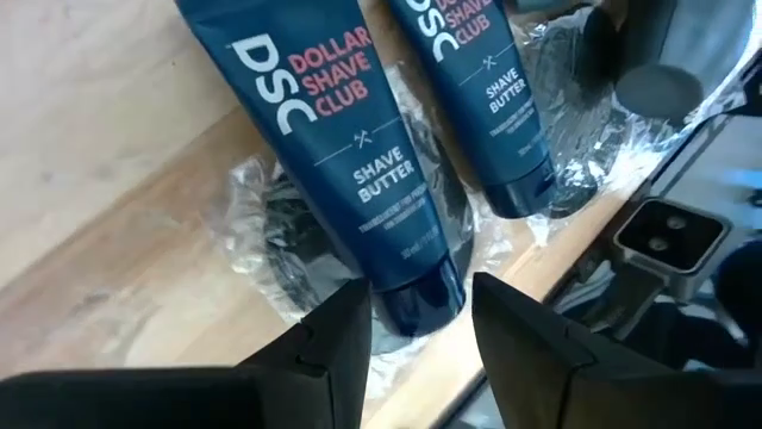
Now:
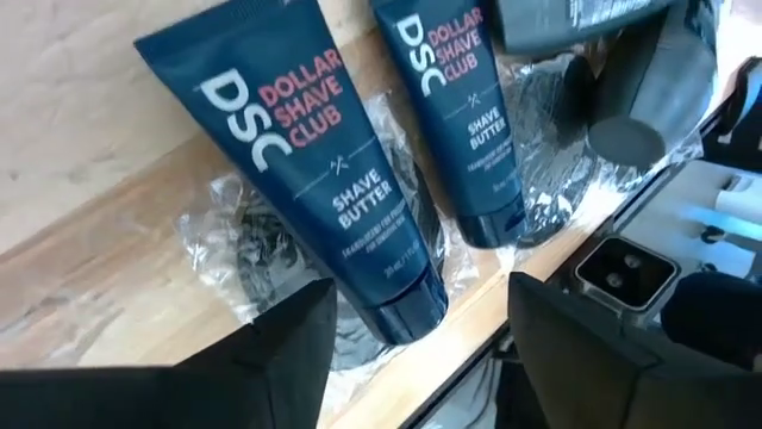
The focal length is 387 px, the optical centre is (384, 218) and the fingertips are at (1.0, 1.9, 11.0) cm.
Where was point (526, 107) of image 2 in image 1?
[546, 68]
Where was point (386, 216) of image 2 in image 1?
[407, 195]
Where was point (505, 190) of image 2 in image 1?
[531, 153]
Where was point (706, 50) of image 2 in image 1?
out of view
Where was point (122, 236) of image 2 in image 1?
[152, 230]
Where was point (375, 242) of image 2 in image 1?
[394, 221]
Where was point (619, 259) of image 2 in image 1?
[661, 222]
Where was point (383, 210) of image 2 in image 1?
[404, 189]
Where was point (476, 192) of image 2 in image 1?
[501, 158]
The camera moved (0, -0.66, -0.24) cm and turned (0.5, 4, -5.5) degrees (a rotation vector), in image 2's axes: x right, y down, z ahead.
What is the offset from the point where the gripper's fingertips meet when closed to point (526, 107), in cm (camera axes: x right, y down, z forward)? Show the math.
Match in image 1: (546, 68)
Lens distortion: small
Corrected for the turn = (546, 68) rotated by (-0.5, -4, 5.5) degrees = (528, 90)
Parallax in y = 90 − 107 = -17 px
Pixels from centre = 90 − 218 = -128 px
Depth = (focal length × move down − pixels from centre × move ahead) ÷ parallax = (387 × (-0.66) − (-128) × (-0.24)) ÷ (-17) = (-255.42 − 30.72) ÷ (-17) = -286.14 ÷ (-17) = 16.8 cm
Right of the camera = (x − centre x) × depth ÷ focal length = (526 − 384) × 16.8 ÷ 387 = 6.2 cm
Down from the camera = (y − centre y) × depth ÷ focal length = (107 − 218) × 16.8 ÷ 387 = -4.8 cm
From the fingertips = (right, down, depth) − fingertips = (6.2, -4.8, 16.8) − (1.0, 1.9, 11.0) = (5.2, -6.7, 5.8) cm
Between the fingers? no
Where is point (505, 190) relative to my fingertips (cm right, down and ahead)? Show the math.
Match in image 1: (531, 153)
Lens distortion: small
Corrected for the turn = (531, 153) rotated by (-0.5, -4, 5.5) degrees = (506, 171)
Parallax in y = 171 − 190 = -19 px
Pixels from centre = 171 − 218 = -47 px
Depth = (focal length × move down − pixels from centre × move ahead) ÷ parallax = (387 × (-0.66) − (-47) × (-0.24)) ÷ (-19) = (-255.42 − 11.28) ÷ (-19) = -266.7 ÷ (-19) = 14.0 cm
Right of the camera = (x − centre x) × depth ÷ focal length = (505 − 384) × 14.0 ÷ 387 = 4.4 cm
Down from the camera = (y − centre y) × depth ÷ focal length = (190 − 218) × 14.0 ÷ 387 = -1.0 cm
From the fingertips = (right, down, depth) − fingertips = (4.4, -1.0, 14.0) − (1.0, 1.9, 11.0) = (3.4, -2.9, 3.0) cm
Between the fingers? no
